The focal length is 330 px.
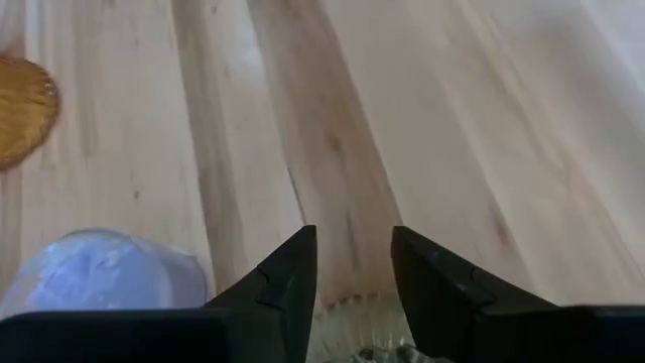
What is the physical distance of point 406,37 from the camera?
18.0 cm

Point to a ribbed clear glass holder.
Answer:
(368,328)

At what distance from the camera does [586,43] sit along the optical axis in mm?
172

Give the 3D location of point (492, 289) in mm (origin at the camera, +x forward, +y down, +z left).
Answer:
(64, 21, -32)

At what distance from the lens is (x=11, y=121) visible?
161 mm

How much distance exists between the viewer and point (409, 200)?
152 mm

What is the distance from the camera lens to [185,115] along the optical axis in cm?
17.2

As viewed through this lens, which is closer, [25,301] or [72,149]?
[25,301]

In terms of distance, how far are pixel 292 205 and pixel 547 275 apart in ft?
0.378

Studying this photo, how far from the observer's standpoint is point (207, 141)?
0.547 ft

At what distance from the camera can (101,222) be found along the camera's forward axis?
0.156 m

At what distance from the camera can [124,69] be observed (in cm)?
18.4

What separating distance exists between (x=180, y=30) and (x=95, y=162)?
89mm

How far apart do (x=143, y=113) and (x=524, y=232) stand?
0.651 feet

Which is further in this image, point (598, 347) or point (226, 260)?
point (226, 260)

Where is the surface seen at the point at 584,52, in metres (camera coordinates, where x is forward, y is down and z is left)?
(0.170, -0.069, -0.134)

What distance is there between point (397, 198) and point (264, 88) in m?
0.091

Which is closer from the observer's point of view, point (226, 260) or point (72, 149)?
point (226, 260)
